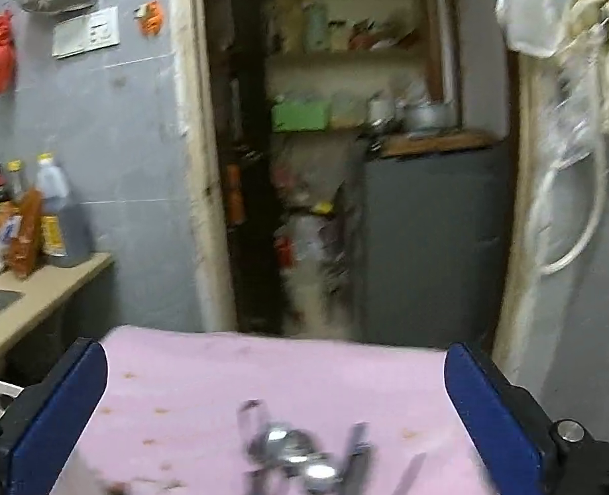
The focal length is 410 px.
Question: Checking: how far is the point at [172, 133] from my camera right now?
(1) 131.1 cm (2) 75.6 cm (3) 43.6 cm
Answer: 2

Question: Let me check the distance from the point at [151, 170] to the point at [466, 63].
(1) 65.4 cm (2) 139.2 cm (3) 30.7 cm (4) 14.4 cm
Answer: 2

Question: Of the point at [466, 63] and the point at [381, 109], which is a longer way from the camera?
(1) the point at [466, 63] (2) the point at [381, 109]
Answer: 2

